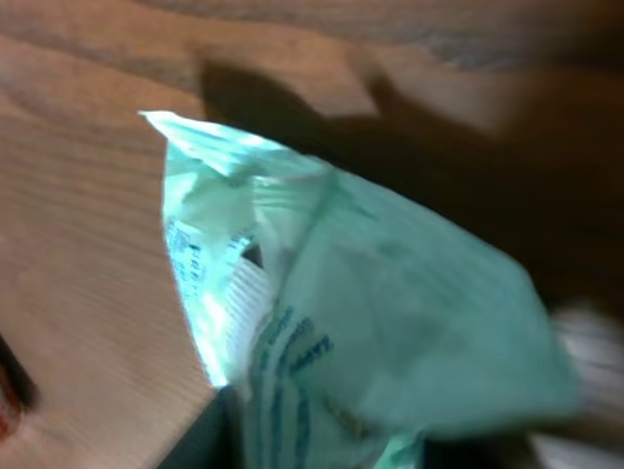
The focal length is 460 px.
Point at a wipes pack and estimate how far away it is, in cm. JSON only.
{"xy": [367, 319], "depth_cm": 6.9}
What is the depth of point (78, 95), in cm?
11.3
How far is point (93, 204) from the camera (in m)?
0.130
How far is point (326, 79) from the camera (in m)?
0.075
